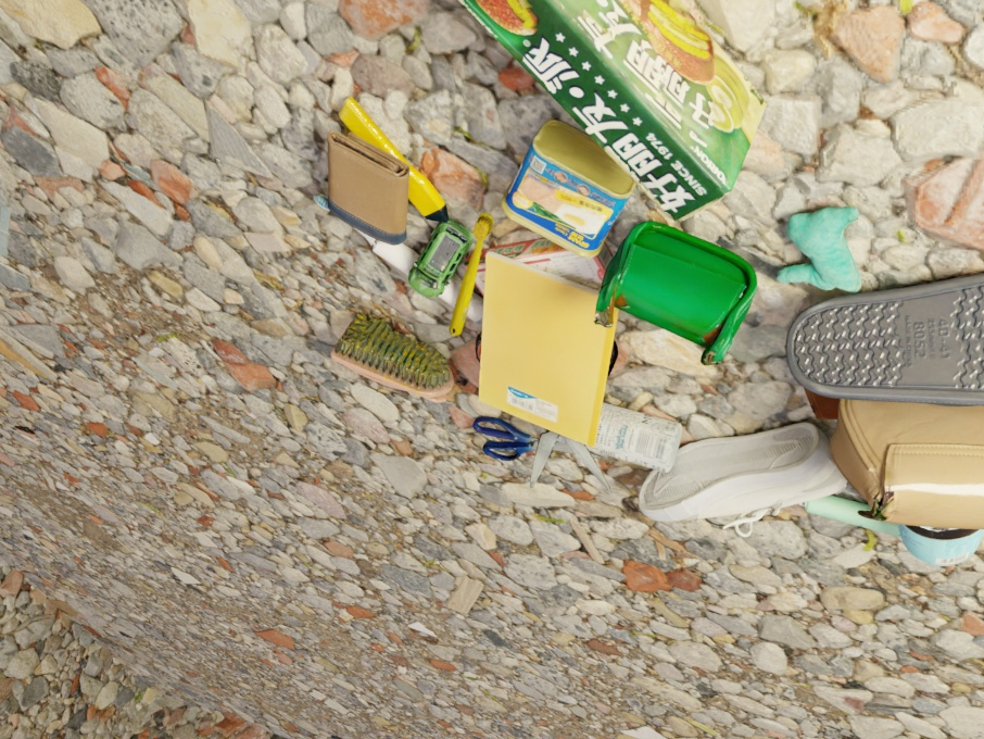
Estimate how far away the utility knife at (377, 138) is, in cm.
96.7
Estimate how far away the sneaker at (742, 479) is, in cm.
110.2
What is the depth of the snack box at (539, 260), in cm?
100.2
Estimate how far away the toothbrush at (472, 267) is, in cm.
101.4
